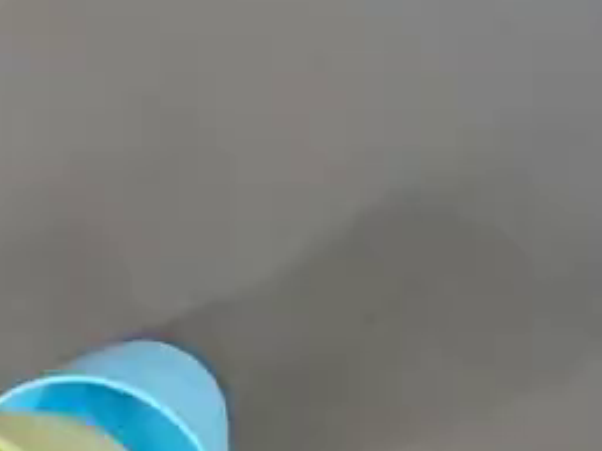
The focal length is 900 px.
Query: Could you figure out which of pixel (117, 373) and pixel (24, 138) is farther away?
Result: Pixel (24, 138), it's more distant.
Query: From pixel (117, 373), how far is pixel (503, 238)?
Result: Approximately 13.5 centimetres.
Query: I want to know how far pixel (493, 17) is from the camera.
Result: It's roughly 29.6 centimetres from the lens.
Query: Distance, pixel (445, 19) to pixel (493, 17)?
Result: Approximately 1.5 centimetres.
Query: Where along the depth axis is pixel (131, 63), counting from the camera?
Result: 30.3 centimetres, roughly.
Query: What depth does the camera see pixel (503, 238) at?
Result: 30.3 centimetres.
Query: What's the range from the camera to pixel (445, 19)?
Result: 29.7 centimetres, roughly.
Query: So how far is pixel (24, 138) from pixel (131, 63)?
Result: They're about 4.6 centimetres apart.
